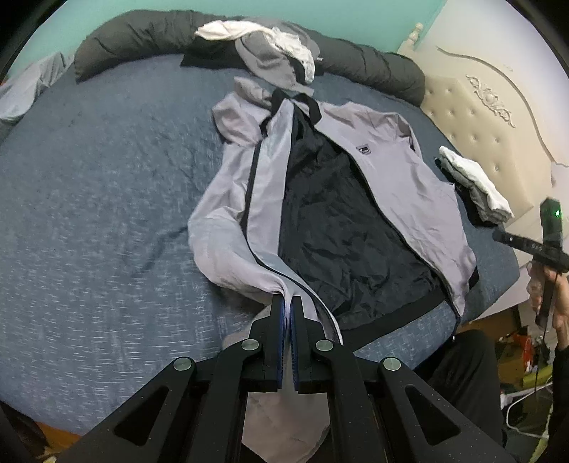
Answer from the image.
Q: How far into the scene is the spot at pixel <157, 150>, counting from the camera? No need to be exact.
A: 31 centimetres
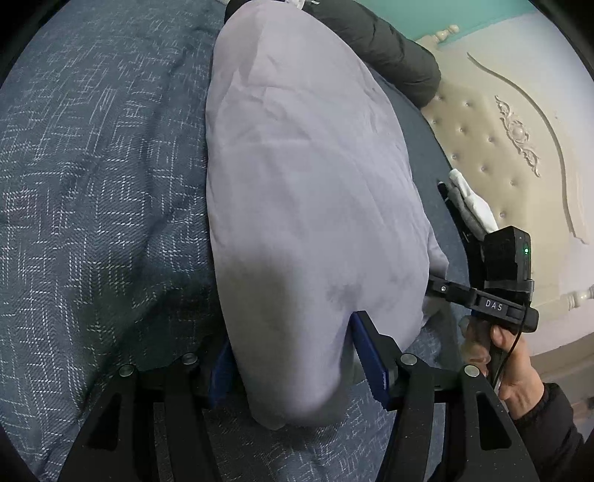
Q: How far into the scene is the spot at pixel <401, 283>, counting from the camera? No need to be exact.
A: 15 centimetres
